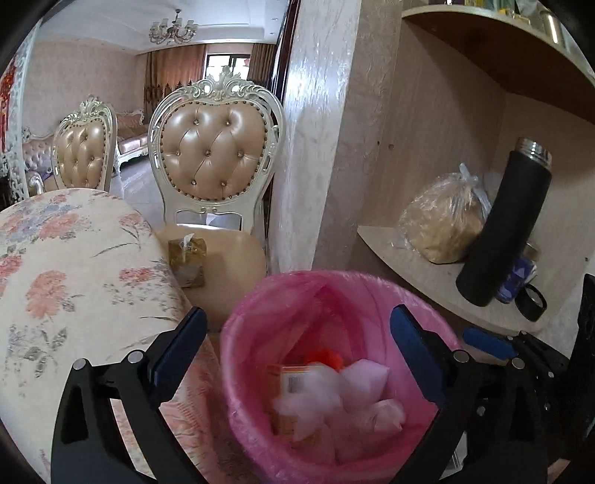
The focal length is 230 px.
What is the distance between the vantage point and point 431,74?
0.741ft

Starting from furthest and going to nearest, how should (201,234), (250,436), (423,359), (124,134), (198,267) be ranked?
1. (124,134)
2. (201,234)
3. (198,267)
4. (250,436)
5. (423,359)

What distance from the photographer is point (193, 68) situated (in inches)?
134.39

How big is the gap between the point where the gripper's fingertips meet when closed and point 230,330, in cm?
8.8

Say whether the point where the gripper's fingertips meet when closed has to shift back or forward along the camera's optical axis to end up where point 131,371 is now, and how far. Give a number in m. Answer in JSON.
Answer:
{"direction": "back", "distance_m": 0.077}

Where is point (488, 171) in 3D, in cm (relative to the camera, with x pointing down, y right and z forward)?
(-15.1, 38.1, 32.7)

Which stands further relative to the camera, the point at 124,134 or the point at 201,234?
the point at 124,134

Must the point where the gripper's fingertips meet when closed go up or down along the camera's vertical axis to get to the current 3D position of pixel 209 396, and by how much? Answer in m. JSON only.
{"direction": "down", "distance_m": 0.092}

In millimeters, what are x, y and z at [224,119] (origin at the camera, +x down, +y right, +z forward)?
(-449, -266, 696)

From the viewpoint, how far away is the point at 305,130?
1.706 feet

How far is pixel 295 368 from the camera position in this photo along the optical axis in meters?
0.233

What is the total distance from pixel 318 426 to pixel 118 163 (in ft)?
12.552

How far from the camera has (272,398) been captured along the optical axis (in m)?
0.207

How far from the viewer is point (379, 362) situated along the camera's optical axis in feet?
0.962

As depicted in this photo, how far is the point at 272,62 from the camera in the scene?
3.482 metres

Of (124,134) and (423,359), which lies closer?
(423,359)

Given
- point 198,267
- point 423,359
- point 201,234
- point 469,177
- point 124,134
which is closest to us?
point 423,359

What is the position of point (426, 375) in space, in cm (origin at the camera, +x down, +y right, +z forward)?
(5.1, 5.0, 7.0)

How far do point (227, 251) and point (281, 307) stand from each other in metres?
0.513

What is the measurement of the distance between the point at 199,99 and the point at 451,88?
0.814 meters

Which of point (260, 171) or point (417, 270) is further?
point (260, 171)

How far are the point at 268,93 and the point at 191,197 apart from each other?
1.621 feet

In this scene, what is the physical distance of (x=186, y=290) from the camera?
0.536 metres

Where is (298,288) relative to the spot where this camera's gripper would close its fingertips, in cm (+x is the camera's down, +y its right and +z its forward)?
(1.1, -0.2, 11.8)

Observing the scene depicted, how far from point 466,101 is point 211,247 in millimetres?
755

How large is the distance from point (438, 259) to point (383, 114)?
0.222 metres

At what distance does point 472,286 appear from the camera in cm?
22.6
